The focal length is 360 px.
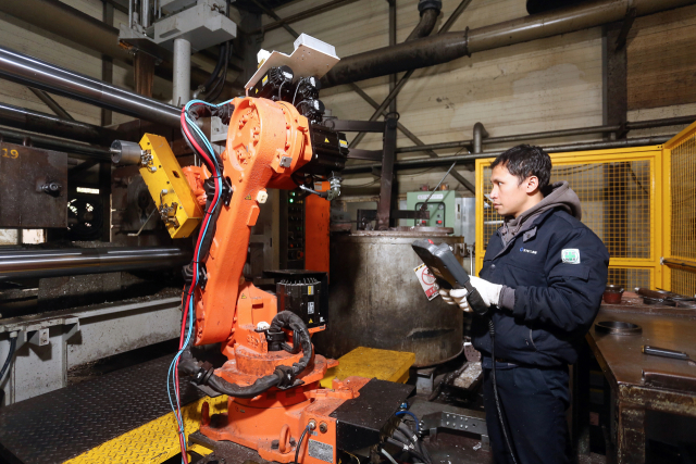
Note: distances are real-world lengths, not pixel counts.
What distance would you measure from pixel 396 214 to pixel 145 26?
3.52m

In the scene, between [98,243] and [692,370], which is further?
[98,243]

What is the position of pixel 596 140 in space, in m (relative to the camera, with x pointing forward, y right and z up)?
(4.80, 3.34, 1.23)

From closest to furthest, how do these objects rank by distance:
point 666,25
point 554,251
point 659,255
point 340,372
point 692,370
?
point 692,370
point 554,251
point 340,372
point 659,255
point 666,25

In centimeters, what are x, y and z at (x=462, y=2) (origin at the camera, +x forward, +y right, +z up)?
(536, 172, 345)

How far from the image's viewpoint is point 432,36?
4.88 m

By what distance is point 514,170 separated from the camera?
148 cm

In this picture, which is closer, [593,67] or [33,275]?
[33,275]

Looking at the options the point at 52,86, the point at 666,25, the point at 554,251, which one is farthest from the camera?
the point at 666,25

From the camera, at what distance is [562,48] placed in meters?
4.97

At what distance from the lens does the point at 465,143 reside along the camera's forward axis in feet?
18.3

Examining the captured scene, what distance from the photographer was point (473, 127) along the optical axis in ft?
18.1

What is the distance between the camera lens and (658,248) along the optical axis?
3.02m

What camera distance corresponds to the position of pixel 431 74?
19.3ft

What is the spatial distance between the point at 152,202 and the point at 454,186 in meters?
4.40

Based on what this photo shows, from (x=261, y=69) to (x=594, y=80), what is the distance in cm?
506

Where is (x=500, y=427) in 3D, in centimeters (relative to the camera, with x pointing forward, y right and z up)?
(155, 66, -85)

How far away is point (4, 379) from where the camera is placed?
6.55 feet

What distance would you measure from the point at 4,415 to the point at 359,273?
9.11 feet

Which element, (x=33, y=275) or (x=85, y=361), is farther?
(x=85, y=361)

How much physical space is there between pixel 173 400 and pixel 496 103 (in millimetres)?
5546

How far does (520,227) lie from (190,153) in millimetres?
2915

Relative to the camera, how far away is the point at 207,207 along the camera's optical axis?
66.3 inches
